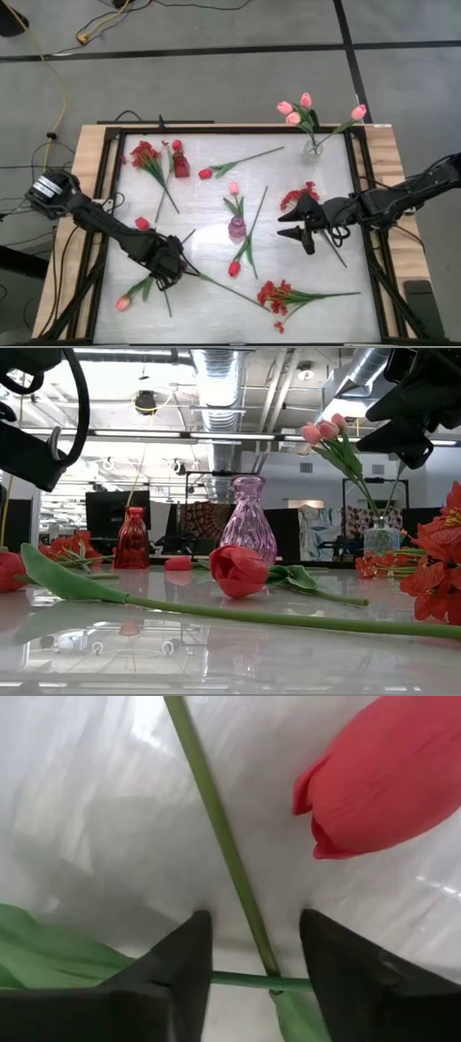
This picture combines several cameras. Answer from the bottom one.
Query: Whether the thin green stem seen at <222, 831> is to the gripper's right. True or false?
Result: false
